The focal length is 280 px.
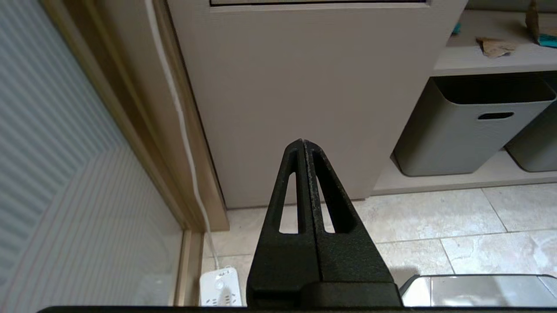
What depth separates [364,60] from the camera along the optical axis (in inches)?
17.16

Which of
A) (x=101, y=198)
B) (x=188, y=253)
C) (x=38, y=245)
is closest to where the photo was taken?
(x=38, y=245)

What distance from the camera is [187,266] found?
60.8cm

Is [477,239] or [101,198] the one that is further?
[477,239]

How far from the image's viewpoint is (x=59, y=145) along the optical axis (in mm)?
259

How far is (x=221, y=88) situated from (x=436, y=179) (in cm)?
68.8

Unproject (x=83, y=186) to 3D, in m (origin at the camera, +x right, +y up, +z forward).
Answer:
(-0.205, -0.028, 0.293)

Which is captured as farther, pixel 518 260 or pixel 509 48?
pixel 518 260

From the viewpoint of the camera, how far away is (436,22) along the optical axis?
396mm

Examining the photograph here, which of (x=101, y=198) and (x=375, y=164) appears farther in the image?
(x=375, y=164)

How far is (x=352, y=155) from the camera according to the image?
63.4cm

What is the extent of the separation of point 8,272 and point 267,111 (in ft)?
1.269

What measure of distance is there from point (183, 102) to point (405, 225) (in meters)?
0.660

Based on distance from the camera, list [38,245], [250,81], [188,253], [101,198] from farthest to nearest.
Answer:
[188,253] → [250,81] → [101,198] → [38,245]

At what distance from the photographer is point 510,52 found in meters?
0.516

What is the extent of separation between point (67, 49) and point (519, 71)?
2.237ft

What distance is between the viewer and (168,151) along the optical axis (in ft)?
1.595

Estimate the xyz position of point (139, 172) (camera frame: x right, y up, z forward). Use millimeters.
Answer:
(-210, -20, 422)

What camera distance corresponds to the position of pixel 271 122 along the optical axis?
52.7 centimetres

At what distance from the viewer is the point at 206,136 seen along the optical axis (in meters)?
0.538

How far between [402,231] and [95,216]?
28.13 inches

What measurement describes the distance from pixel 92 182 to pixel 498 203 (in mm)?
993

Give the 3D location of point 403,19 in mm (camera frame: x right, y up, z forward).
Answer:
(172, 194, 388)
